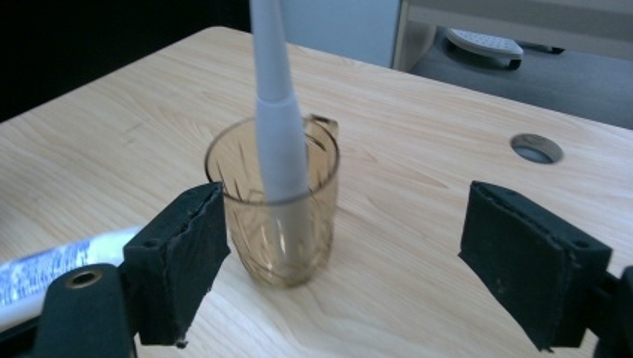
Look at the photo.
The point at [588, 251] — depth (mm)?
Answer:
approx. 61 mm
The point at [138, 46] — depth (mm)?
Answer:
approx. 1272 mm
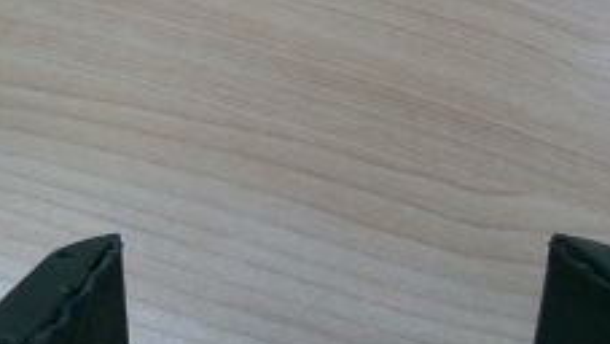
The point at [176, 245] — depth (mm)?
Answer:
approx. 137 mm
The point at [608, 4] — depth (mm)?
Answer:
approx. 192 mm
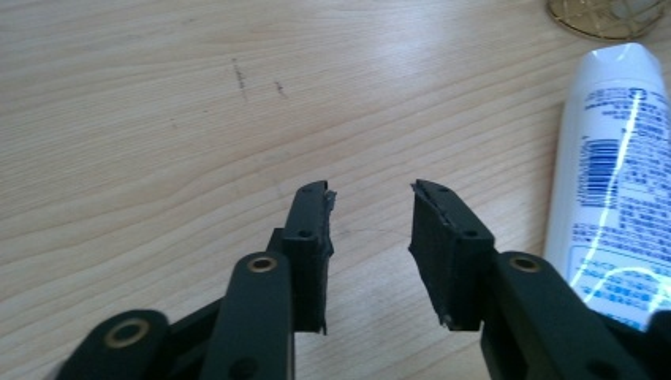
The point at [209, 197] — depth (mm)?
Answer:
approx. 168 mm
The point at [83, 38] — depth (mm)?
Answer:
approx. 236 mm
